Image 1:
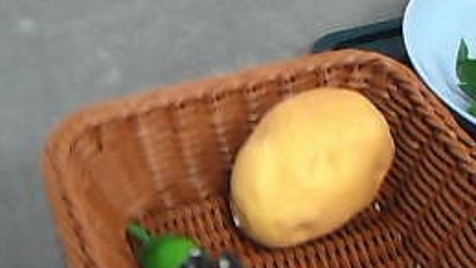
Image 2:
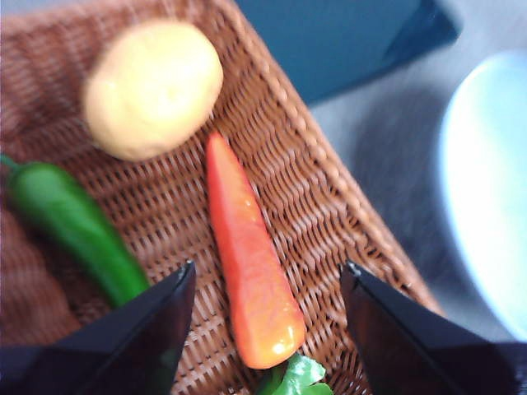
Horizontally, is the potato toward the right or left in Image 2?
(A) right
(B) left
B
